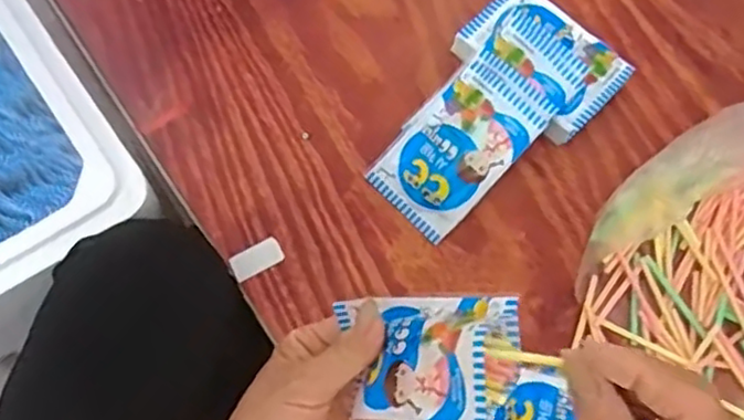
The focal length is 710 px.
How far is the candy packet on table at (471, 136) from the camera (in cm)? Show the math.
Edge pixels: (523, 76), (398, 210)
Real size ≈ 11.8 cm
Size in the image = sqrt((523 - 398)^2 + (210 - 76)^2) = 183 px
Depth = focal length * real size / size in the image = 710 * 11.8 / 183 = 45.8 cm
